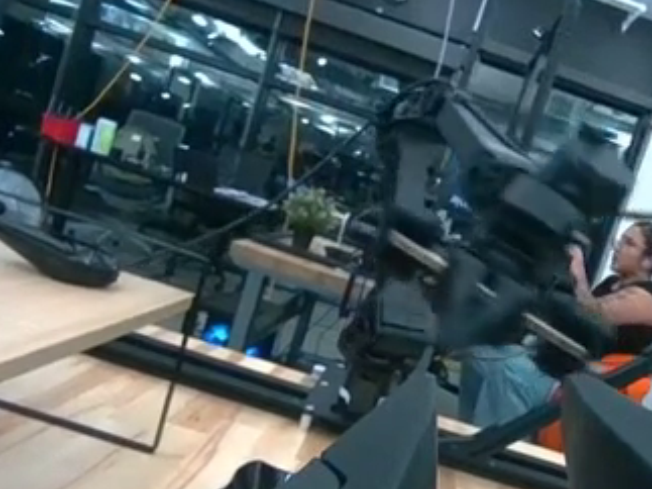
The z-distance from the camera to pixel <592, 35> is 4.103m.
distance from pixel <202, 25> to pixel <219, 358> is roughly 3.956m
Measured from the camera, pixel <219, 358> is 0.891m away.
